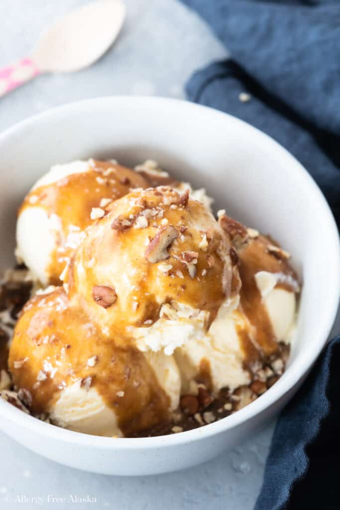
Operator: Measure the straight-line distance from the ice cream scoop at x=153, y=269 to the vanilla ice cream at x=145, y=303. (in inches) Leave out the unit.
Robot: 0.4
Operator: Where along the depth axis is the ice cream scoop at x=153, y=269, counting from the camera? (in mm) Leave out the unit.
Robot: 293
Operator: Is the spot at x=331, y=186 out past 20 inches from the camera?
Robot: No
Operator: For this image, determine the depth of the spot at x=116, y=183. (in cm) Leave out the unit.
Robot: 34.8
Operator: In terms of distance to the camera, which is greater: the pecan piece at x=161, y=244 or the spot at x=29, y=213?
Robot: spot at x=29, y=213
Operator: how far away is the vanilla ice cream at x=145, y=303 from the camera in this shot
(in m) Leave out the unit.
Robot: 0.293
